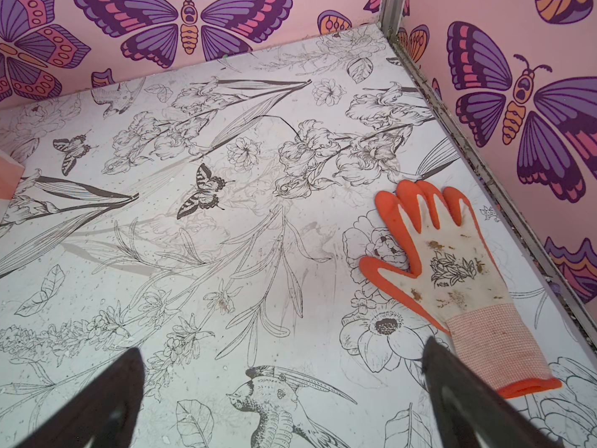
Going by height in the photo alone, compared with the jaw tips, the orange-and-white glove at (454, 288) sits higher.
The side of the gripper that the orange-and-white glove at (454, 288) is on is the right.
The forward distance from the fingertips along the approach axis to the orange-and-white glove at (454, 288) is 15.8 centimeters.
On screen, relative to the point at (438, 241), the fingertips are lower.
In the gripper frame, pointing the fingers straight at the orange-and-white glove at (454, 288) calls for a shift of 17.8 centimeters right and 11.8 centimeters down.
